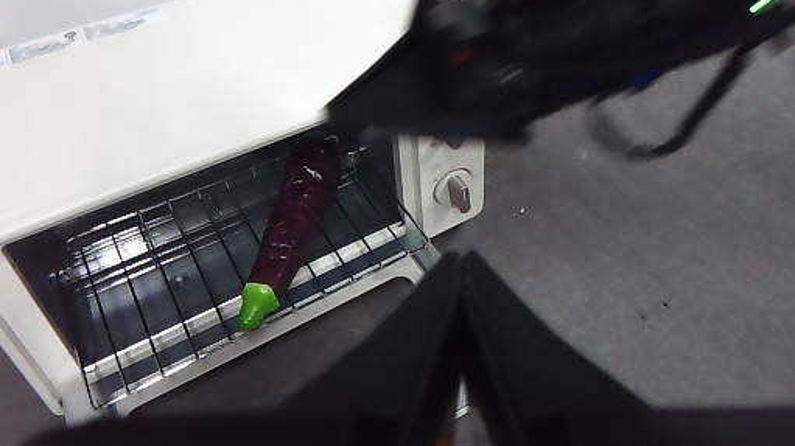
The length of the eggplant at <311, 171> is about 16 centimetres.
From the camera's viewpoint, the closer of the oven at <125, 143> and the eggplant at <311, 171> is the oven.
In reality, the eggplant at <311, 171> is 3 centimetres wide.
